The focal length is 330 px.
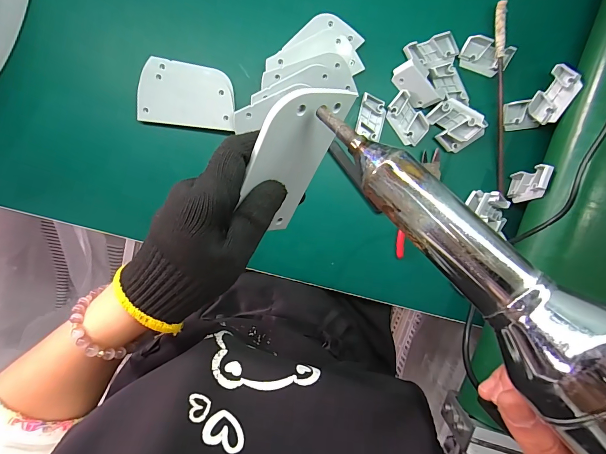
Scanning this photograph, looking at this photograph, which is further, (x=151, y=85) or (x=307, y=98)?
(x=151, y=85)

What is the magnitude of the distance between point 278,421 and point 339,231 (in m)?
0.285

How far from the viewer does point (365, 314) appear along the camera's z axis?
498 millimetres

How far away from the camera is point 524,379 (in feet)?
0.462

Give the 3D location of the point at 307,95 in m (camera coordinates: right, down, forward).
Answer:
(0.003, -0.080, 0.200)

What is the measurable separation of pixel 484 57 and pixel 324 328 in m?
0.405

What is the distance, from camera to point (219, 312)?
0.402 meters

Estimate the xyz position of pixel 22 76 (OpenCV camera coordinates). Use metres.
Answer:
(-0.346, -0.185, 0.407)

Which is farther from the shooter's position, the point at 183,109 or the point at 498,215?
the point at 498,215

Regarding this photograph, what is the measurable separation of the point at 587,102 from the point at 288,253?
41.6 cm

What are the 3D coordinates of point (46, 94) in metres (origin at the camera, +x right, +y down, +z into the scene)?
(-0.320, -0.165, 0.412)

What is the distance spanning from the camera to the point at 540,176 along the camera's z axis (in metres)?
0.408

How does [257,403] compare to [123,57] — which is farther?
[123,57]

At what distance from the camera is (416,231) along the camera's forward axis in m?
0.164

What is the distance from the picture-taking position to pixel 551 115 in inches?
16.59

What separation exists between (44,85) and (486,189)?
23.28 inches

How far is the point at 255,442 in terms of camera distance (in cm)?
20.1

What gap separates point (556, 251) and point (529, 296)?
360mm

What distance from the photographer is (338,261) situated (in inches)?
18.51

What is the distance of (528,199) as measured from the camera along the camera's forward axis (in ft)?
1.423

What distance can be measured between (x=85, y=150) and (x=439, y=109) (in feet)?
1.520
